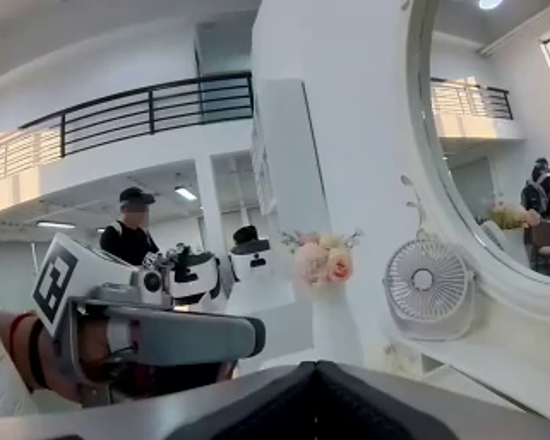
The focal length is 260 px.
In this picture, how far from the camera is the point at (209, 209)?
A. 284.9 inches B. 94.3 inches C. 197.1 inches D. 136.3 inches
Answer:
D
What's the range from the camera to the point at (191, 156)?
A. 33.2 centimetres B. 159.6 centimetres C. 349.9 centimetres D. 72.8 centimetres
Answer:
C
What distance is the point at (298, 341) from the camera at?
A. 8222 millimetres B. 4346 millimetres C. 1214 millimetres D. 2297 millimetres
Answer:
C
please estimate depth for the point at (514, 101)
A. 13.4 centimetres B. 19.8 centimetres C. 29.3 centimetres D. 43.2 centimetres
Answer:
C
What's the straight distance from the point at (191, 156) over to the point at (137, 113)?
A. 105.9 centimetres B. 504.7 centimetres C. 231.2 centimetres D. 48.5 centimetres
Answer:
A
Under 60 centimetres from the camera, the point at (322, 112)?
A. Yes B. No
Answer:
B
